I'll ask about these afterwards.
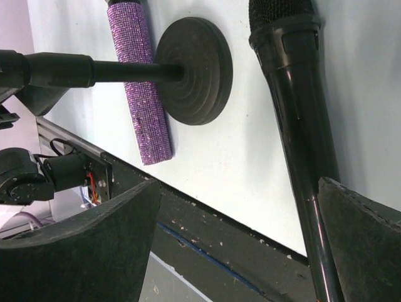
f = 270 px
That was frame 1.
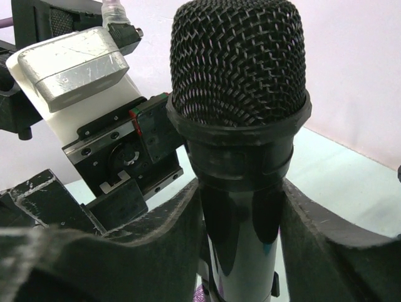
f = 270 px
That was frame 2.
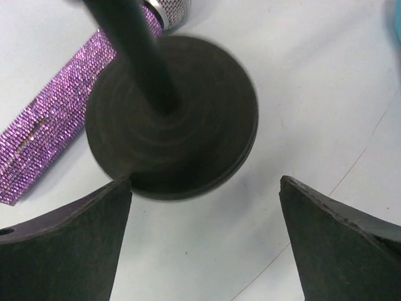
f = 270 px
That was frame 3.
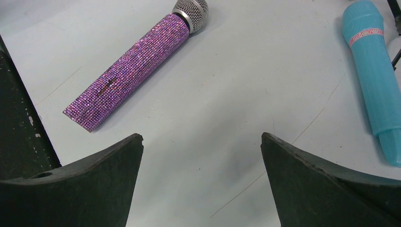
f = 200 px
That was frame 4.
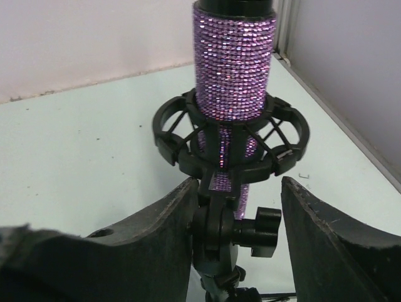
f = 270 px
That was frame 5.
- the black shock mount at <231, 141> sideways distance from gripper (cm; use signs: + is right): -0.5
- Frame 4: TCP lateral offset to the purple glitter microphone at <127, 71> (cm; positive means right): -8.6
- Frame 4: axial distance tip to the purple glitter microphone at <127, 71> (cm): 10.6
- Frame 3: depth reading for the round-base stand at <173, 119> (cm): 14.9
